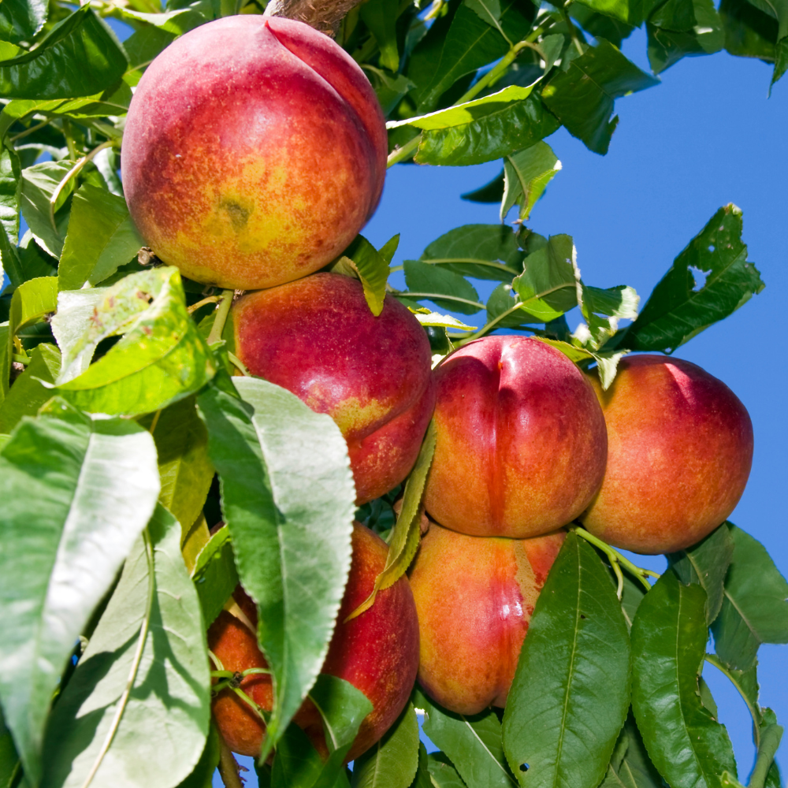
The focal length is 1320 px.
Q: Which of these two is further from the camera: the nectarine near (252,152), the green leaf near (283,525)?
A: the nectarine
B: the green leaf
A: A
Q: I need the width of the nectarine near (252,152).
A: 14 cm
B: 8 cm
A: B
